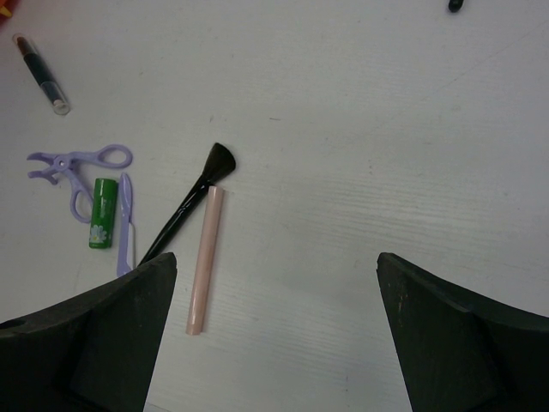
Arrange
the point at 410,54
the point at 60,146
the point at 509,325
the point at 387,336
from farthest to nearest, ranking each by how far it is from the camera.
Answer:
the point at 60,146
the point at 410,54
the point at 387,336
the point at 509,325

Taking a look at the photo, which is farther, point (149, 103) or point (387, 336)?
point (149, 103)

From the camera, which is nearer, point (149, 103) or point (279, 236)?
point (279, 236)

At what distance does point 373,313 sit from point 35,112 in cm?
41.7

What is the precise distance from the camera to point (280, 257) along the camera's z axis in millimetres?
284

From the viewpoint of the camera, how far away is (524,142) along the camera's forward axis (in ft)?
0.820

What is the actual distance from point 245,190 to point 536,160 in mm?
227

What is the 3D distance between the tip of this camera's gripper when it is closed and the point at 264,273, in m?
0.141

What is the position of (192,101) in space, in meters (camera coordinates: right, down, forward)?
(-0.084, -0.104, 0.329)

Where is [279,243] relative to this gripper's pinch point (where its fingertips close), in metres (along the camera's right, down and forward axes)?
(0.002, 0.006, 0.138)

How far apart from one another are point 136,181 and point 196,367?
0.600 ft

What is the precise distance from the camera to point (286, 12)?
31.8 centimetres

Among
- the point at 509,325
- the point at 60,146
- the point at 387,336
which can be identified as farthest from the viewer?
the point at 60,146

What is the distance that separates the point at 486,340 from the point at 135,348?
0.099 metres

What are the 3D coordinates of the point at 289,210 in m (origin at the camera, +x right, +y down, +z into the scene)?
(0.009, 0.002, 0.288)

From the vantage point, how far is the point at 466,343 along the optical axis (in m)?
0.079

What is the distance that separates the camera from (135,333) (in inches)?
4.25

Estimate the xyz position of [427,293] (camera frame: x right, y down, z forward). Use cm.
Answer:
(4.4, 2.5, 9.9)

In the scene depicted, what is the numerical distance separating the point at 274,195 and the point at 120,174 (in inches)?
6.38

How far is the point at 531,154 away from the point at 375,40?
155 millimetres

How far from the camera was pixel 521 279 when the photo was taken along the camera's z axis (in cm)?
23.8

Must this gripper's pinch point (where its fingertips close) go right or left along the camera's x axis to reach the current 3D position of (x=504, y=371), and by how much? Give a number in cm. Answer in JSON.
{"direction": "right", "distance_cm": 4.7}

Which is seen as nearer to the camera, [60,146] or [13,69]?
[60,146]

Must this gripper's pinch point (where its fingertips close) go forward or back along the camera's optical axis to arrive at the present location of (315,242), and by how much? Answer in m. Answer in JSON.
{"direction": "forward", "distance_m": 0.130}

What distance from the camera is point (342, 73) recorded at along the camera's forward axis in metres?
0.294

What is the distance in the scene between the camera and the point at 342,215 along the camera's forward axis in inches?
10.88

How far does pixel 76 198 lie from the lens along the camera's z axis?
344 millimetres
